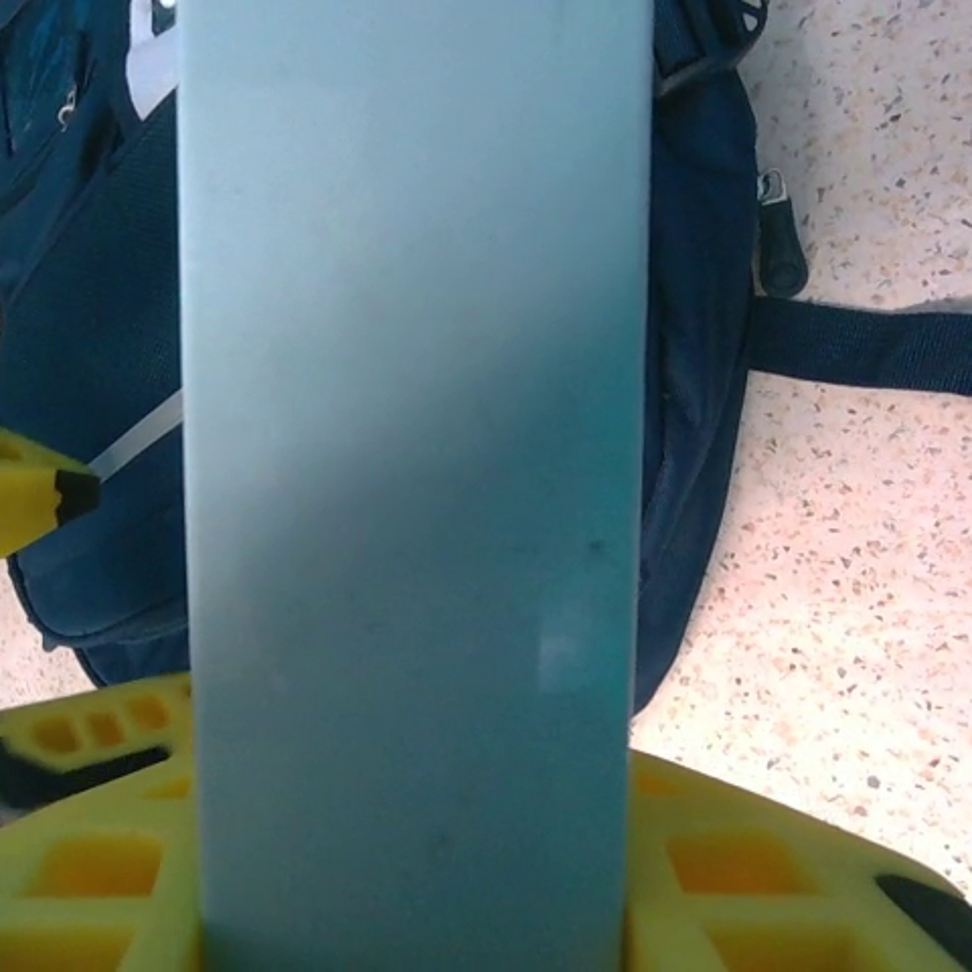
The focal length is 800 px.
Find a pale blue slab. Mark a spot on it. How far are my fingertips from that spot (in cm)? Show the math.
Where the fingertips would meet: pixel (413, 788), depth ≈ 9.3 cm
Pale blue slab: pixel (410, 448), depth ≈ 5.6 cm
Forward = object depth - fingertip depth = 5.6 - 9.3 = -3.7 cm
Right of the fingertips ≈ -0.1 cm
Down from the fingertips ≈ -3.8 cm
Total distance = √(forward² + right² + down²) = √((-3.7)² + (-0.1)² + (-3.8)²) = 5.3 cm
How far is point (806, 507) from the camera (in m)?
0.25
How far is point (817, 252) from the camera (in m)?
0.25
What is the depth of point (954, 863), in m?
0.23
